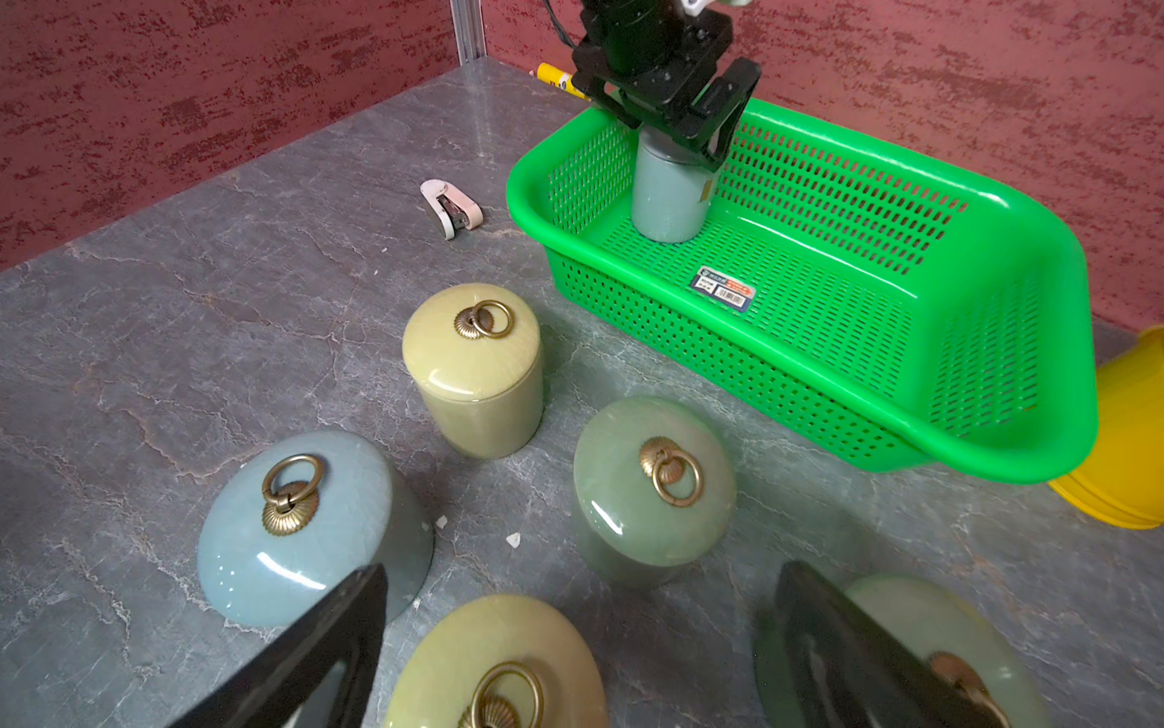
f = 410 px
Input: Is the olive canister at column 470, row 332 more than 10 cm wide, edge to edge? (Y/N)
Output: N
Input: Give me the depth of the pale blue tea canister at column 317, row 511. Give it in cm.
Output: The estimated depth of the pale blue tea canister at column 317, row 511 from the camera is 18 cm.
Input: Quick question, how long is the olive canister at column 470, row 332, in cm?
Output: The maximum extent of the olive canister at column 470, row 332 is roughly 11 cm.
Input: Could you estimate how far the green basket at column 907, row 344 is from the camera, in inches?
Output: The camera sees the green basket at column 907, row 344 at a depth of 14 in.
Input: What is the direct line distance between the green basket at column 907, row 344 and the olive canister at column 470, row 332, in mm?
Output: Between the green basket at column 907, row 344 and the olive canister at column 470, row 332, the distance is 368 mm.
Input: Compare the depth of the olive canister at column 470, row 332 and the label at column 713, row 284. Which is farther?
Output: Comparing how far the olive canister at column 470, row 332 and the label at column 713, row 284 are from the camera, the farther is the label.
